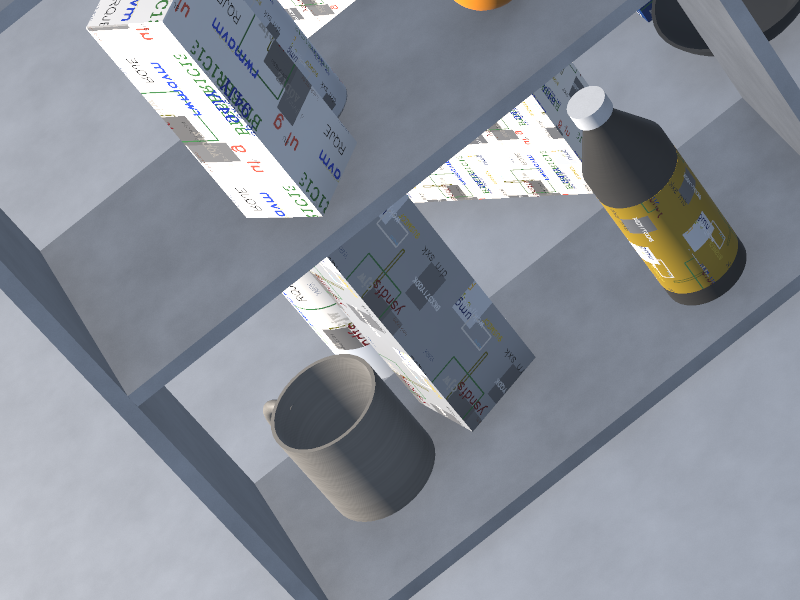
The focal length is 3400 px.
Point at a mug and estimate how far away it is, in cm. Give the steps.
Position in the image: (352, 437)
Opposite edges: (297, 375), (410, 500)
Span in pixels = √((410 - 297)² + (500 - 375)²) = 169 px
Physical span ≈ 12.6 cm
Distance from the camera = focal length · physical span / span in pixels = 3400 · 12.6 / 169 = 253.5 cm
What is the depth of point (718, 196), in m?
2.553
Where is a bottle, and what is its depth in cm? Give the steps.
Position in the image: (656, 200)
Opposite edges: (613, 219), (687, 166)
Span in pixels = √((687 - 613)² + (219 - 166)²) = 91 px
Physical span ≈ 6.6 cm
Distance from the camera = focal length · physical span / span in pixels = 3400 · 6.6 / 91 = 246.6 cm
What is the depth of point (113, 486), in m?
2.719
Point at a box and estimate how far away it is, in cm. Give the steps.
Position in the image: (230, 100)
Opposite edges: (178, 136), (281, 48)
Span in pixels = √((281 - 178)² + (136 - 48)²) = 135 px
Physical span ≈ 9.2 cm
Distance from the camera = focal length · physical span / span in pixels = 3400 · 9.2 / 135 = 231.7 cm
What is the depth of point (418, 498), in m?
2.517
